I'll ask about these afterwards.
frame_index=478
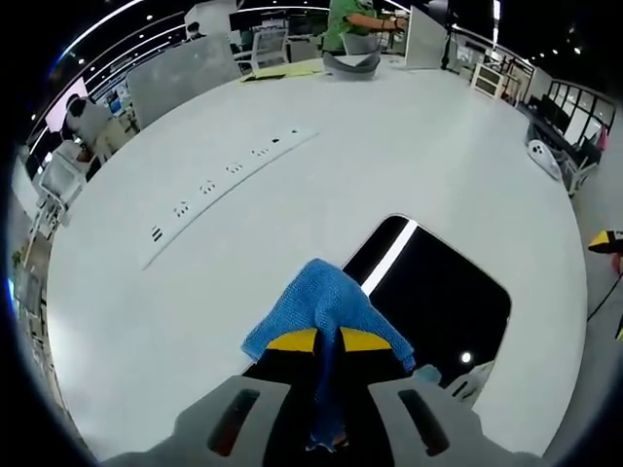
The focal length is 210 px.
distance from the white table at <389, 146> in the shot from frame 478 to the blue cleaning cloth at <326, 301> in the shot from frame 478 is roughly 23.9 centimetres
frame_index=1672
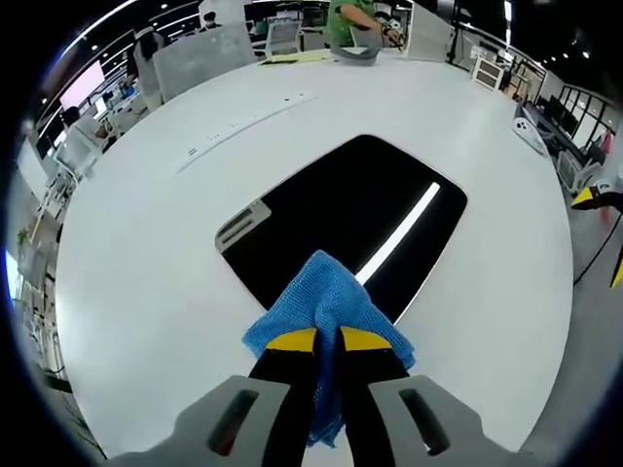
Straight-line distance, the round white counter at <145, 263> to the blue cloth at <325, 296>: 20.9 centimetres.
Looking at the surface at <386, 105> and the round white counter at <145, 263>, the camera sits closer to the round white counter at <145, 263>.
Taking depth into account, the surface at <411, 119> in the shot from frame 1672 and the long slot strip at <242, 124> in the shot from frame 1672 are 28.6 centimetres apart.
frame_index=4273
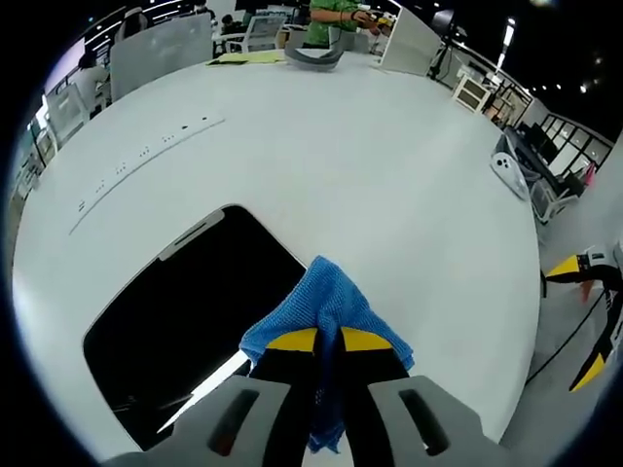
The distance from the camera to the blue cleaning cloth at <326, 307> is 11.6 centimetres.
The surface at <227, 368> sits 10.4 centimetres from the camera.
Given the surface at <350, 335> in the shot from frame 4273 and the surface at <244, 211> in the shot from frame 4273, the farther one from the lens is the surface at <244, 211> in the shot from frame 4273.
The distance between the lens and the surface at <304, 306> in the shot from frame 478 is 11.6 centimetres.
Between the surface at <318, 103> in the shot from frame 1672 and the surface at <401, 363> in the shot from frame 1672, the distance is 38.3 centimetres.
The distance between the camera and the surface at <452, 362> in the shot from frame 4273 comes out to 13.4 centimetres.
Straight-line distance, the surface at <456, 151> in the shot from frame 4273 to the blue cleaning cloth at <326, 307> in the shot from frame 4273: 42.1 centimetres.
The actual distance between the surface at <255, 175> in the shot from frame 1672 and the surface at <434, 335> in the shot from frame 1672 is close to 23.9 centimetres.
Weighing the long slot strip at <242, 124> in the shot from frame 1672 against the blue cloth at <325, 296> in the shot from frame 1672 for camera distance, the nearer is the blue cloth.
